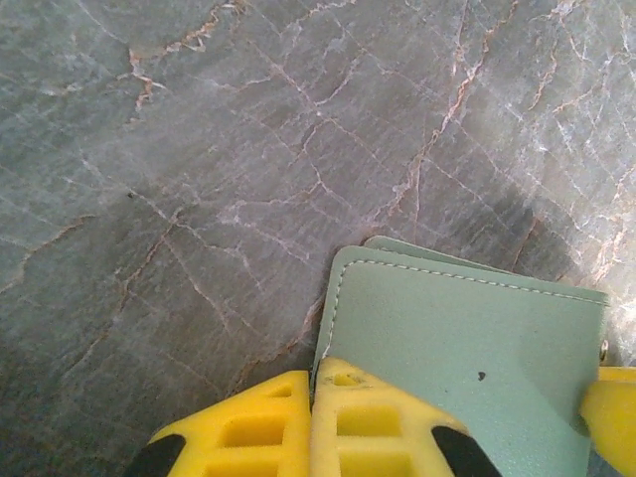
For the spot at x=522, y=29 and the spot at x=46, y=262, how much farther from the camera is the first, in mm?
50
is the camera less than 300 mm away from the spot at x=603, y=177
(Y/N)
Y
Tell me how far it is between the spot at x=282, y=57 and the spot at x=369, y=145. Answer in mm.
32
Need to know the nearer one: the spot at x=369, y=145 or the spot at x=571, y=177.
spot at x=369, y=145
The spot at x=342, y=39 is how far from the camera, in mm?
104
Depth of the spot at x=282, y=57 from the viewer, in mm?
98
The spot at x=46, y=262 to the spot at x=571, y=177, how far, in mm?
160
